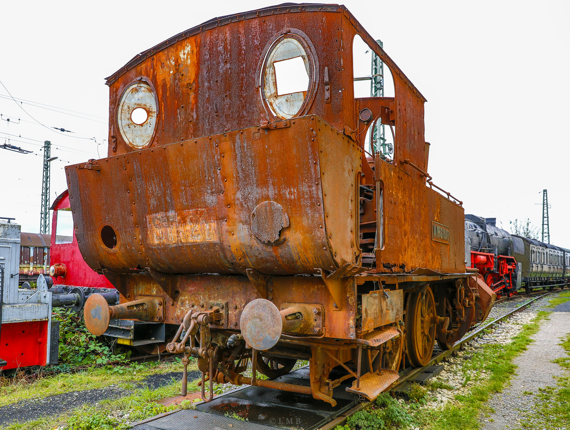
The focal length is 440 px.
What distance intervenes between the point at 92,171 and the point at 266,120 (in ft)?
6.39

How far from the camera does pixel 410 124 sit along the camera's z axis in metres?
5.29

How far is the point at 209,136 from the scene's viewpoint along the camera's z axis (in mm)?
3639

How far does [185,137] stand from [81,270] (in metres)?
6.20

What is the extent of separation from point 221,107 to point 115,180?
1.25m

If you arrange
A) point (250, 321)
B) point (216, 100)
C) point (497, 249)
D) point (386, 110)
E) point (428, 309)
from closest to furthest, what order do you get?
point (250, 321), point (216, 100), point (386, 110), point (428, 309), point (497, 249)

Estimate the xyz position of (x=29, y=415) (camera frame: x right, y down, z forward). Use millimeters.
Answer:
(-2736, 2144, 4738)

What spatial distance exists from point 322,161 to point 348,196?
0.53 metres

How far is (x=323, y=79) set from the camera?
368 cm

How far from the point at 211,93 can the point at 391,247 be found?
2253 millimetres

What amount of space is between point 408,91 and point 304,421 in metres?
3.79

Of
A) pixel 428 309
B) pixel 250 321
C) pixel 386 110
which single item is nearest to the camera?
pixel 250 321

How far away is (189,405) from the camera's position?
4492 millimetres

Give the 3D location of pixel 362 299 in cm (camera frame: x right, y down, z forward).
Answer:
(64, 70, 369)

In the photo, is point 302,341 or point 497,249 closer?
point 302,341

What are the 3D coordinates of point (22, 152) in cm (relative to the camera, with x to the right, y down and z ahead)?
(-1037, -248, 1753)

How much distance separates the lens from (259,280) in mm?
3756

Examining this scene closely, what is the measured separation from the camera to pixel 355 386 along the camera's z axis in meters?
3.81

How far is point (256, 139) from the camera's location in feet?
11.3

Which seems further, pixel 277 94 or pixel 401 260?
pixel 401 260

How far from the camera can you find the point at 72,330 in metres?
7.68

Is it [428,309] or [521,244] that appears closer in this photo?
[428,309]

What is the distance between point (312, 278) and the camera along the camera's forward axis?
369 centimetres
